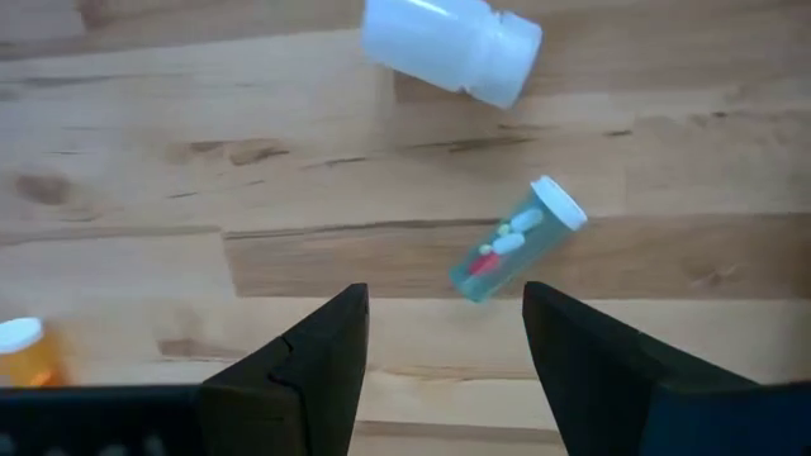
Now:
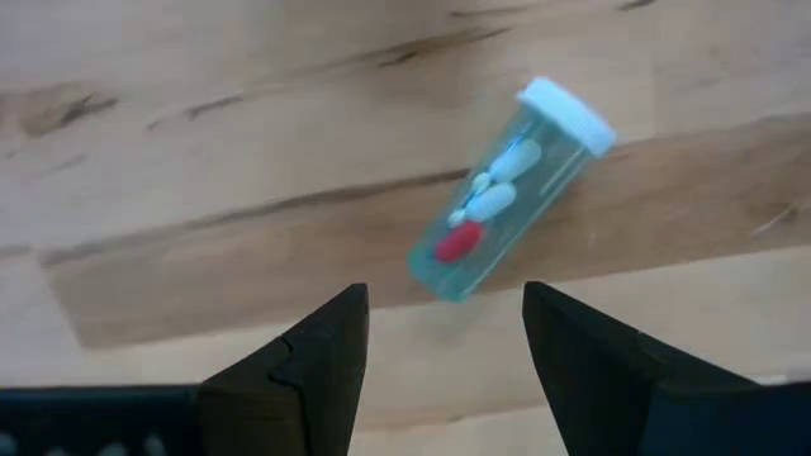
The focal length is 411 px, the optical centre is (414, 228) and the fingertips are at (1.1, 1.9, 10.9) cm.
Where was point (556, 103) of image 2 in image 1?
[549, 194]
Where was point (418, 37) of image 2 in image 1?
[475, 137]
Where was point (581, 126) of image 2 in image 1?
[563, 211]
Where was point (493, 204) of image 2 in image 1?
[509, 244]
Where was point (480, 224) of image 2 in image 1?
[500, 255]
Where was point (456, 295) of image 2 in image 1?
[478, 298]
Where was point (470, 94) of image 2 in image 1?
[506, 175]
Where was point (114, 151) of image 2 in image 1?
[281, 179]
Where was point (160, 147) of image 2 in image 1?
[308, 181]
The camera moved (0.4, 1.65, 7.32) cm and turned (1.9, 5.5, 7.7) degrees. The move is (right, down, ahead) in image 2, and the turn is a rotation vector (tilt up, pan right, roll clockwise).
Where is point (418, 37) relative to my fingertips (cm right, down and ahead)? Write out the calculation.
Match in image 1: (475, 137)
Lens distortion: small
Corrected for the turn = (475, 137) rotated by (-1.9, -5.5, -7.7) degrees = (423, 147)
Disparity in y = 147 − 37 = 110 px
Pixels from centre = 147 − 228 = -81 px
Depth = (focal length × move down − pixels from centre × move ahead) ÷ disparity = (411 × 1.65 − (-81) × 7.32) ÷ 110 = (678.15 − (-592.92)) ÷ 110 = 1271.07 ÷ 110 = 11.6 cm
Right of the camera = (x − centre x) × depth ÷ focal length = (418 − 414) × 11.6 ÷ 411 = 0.1 cm
Down from the camera = (y − centre y) × depth ÷ focal length = (37 − 228) × 11.6 ÷ 411 = -5.4 cm
Offset = (right, down, depth) − fingertips = (0.1, -5.4, 11.6) − (1.1, 1.9, 10.9) = (-1.0, -7.3, 0.7) cm
Is that point where the fingertips would close? no
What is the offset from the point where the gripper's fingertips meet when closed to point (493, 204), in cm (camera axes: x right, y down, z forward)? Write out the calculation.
Match in image 1: (509, 244)
Lens distortion: small
Corrected for the turn = (509, 244) rotated by (-1.9, -5.5, -7.7) degrees = (471, 247)
Disparity in y = 247 − 204 = 43 px
Pixels from centre = 247 − 228 = 19 px
Depth = (focal length × move down − pixels from centre × move ahead) ÷ disparity = (411 × 1.65 − 19 × 7.32) ÷ 43 = (678.15 − 139.08) ÷ 43 = 539.07 ÷ 43 = 12.5 cm
Right of the camera = (x − centre x) × depth ÷ focal length = (493 − 414) × 12.5 ÷ 411 = 2.4 cm
Down from the camera = (y − centre y) × depth ÷ focal length = (204 − 228) × 12.5 ÷ 411 = -0.7 cm
Offset = (right, down, depth) − fingertips = (2.4, -0.7, 12.5) − (1.1, 1.9, 10.9) = (1.3, -2.6, 1.6) cm
Is that point where the fingertips would close? no
